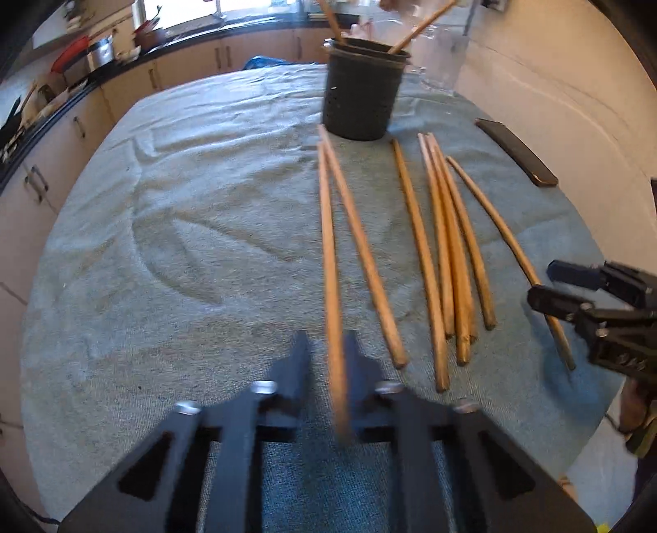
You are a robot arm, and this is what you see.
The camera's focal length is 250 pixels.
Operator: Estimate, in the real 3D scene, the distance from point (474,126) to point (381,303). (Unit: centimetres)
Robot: 36.7 cm
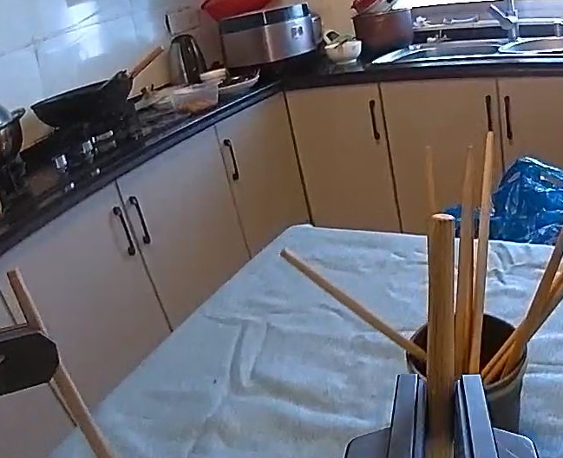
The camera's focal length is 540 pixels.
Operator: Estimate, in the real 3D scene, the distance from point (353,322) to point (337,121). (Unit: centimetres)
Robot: 124.1 cm
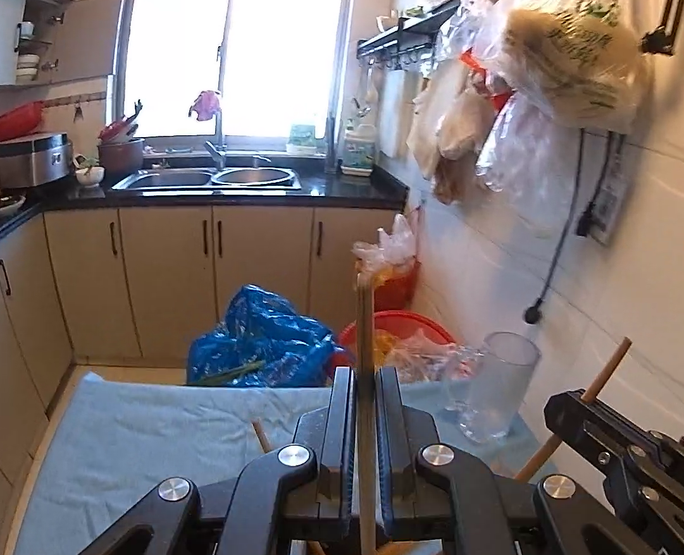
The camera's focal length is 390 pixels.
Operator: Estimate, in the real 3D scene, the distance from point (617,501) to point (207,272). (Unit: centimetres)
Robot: 144.0 cm
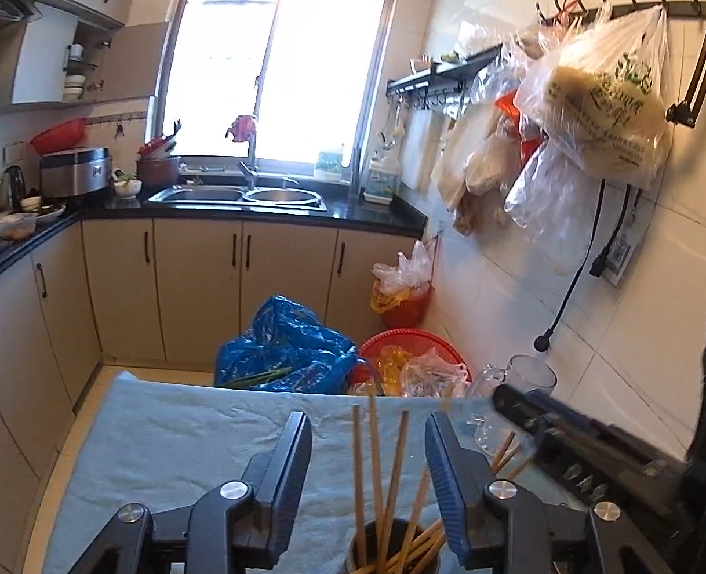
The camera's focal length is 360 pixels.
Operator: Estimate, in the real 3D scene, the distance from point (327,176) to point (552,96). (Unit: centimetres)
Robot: 148.1 cm
